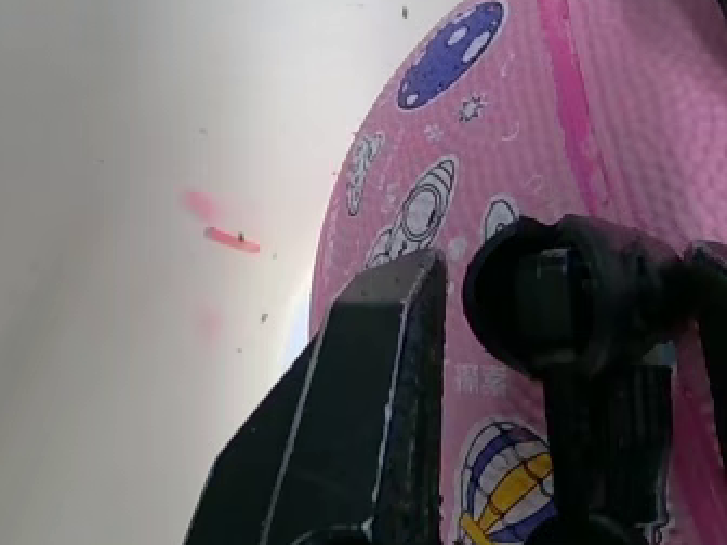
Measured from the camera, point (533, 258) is 3.6 in away.
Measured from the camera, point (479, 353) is 4.3 in away.
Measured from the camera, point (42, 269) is 7.8 in away.
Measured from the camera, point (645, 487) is 3.6 in away.
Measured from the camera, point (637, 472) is 3.6 in away.
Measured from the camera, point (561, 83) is 4.6 in away.
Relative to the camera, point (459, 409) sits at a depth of 4.4 in.
